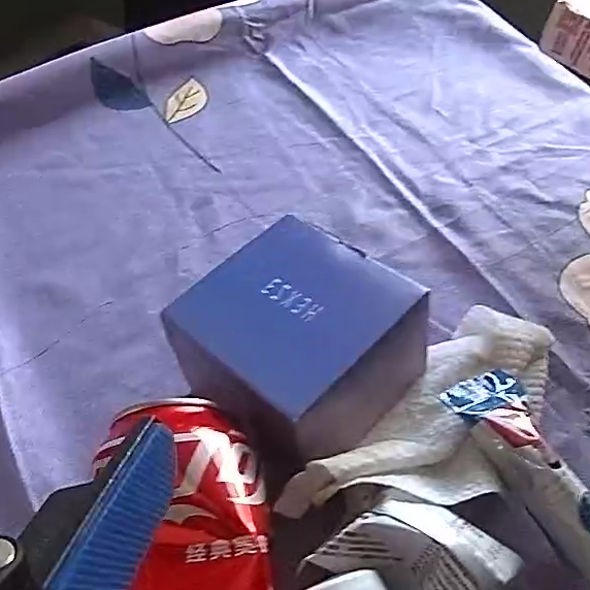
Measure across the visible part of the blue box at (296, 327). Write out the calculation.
Actual size ≈ 9.0 cm
Edges: (226, 259), (386, 415)
Size in the image = √((386 − 226)² + (415 − 259)²) = 223 px
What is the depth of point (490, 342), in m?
0.276
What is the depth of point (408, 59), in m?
0.466
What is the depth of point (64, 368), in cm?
27.3
